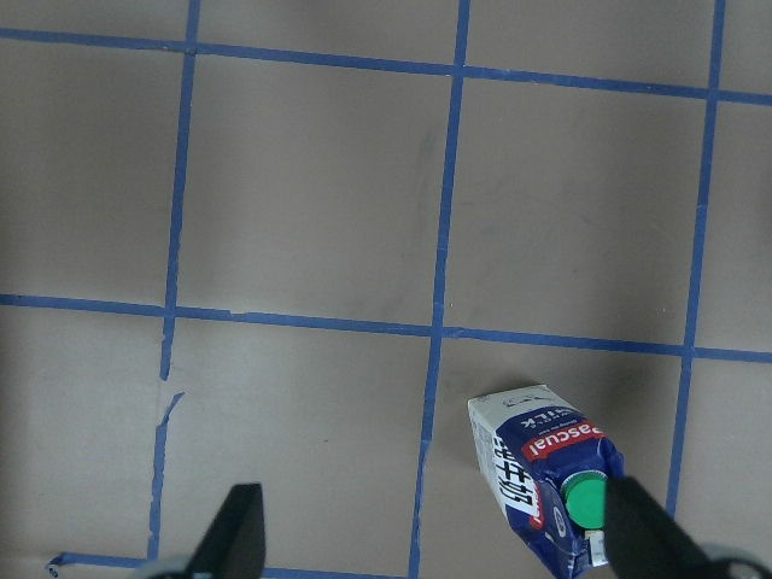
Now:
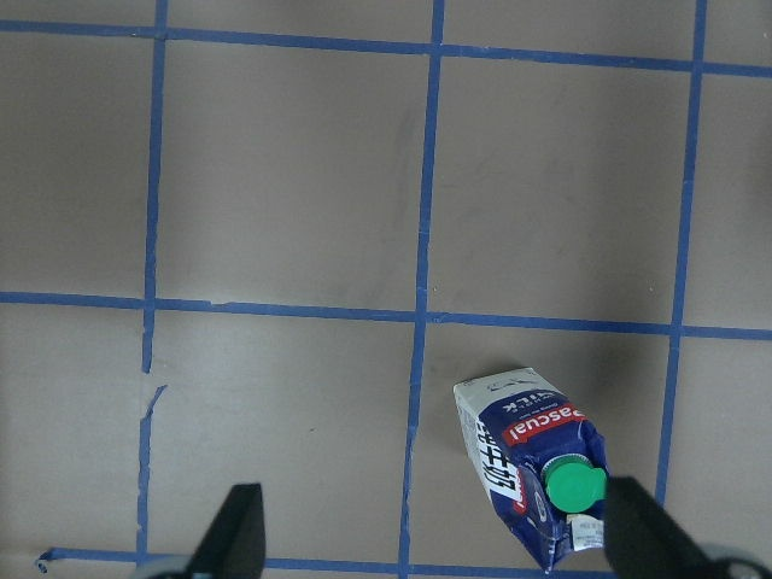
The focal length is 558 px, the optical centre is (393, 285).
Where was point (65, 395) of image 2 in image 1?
[83, 399]
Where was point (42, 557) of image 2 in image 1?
[53, 562]
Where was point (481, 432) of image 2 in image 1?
[498, 447]
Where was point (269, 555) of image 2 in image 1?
[278, 564]
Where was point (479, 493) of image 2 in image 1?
[492, 508]
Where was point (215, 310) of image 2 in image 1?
[234, 320]
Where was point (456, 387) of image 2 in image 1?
[470, 402]
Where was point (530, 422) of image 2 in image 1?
[549, 438]
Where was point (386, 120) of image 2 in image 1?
[408, 137]
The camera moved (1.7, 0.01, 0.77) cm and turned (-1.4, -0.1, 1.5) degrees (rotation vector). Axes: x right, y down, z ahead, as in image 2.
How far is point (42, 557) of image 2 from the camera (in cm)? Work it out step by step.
Match in image 1: (53, 562)
Lens distortion: small
Without the rotation = (53, 562) rotated by (1.4, 0.1, -1.5) degrees = (65, 554)
Parallax in x = 65 - 42 = 23 px
Pixels from centre = 65 - 393 = -328 px
Depth = (focal length * move right - pixels from centre * move ahead) / parallax = (558 * 1.7 - (-328) * 0.77) / 23 = (948.6 - (-252.56)) / 23 = 1201.16 / 23 = 52.2 cm
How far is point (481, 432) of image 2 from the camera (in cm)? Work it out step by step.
Match in image 1: (498, 447)
Lens distortion: small
Without the rotation = (498, 447) rotated by (1.4, 0.1, -1.5) degrees = (502, 430)
Parallax in x = 502 - 481 = 21 px
Pixels from centre = 502 - 393 = 109 px
Depth = (focal length * move right - pixels from centre * move ahead) / parallax = (558 * 1.7 - 109 * 0.77) / 21 = (948.6 - 83.93) / 21 = 864.67 / 21 = 41.2 cm
